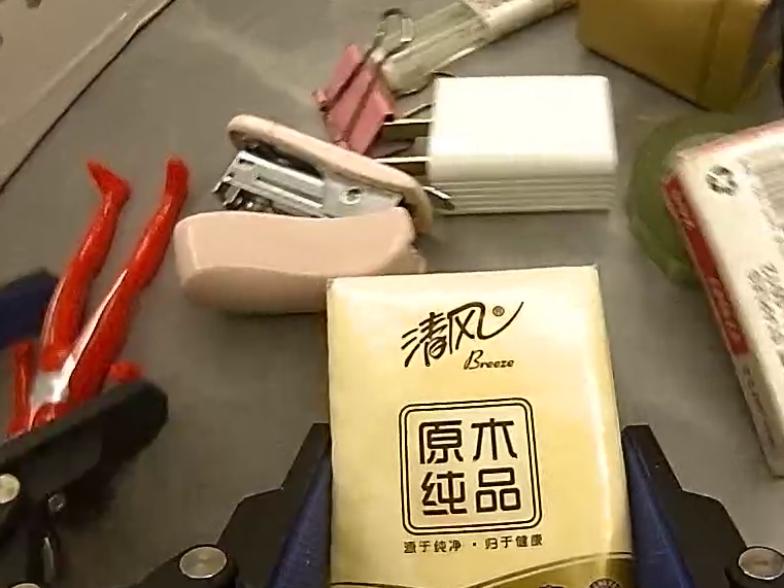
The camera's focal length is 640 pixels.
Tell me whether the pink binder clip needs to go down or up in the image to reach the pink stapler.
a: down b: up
a
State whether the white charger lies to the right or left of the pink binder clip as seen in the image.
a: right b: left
a
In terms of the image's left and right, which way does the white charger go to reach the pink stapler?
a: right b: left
b
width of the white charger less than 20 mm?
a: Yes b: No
b
